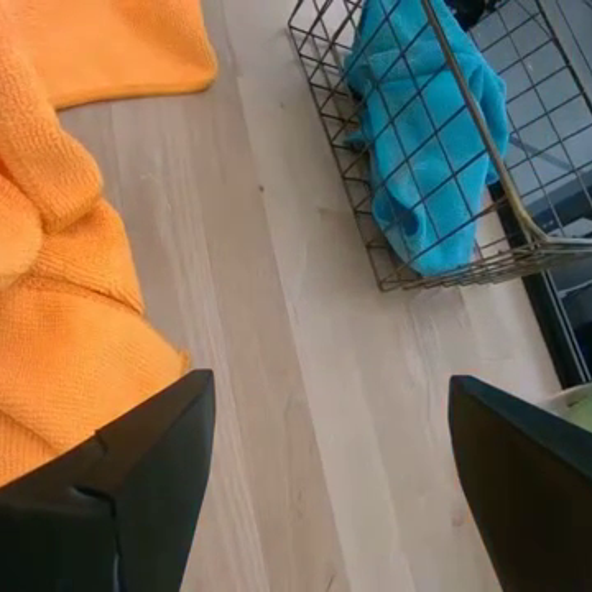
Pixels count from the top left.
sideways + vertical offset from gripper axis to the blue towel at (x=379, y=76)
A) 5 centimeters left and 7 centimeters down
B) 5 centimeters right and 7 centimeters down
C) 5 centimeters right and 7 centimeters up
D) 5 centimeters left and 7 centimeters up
C
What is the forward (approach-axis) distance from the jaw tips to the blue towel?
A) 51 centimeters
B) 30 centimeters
B
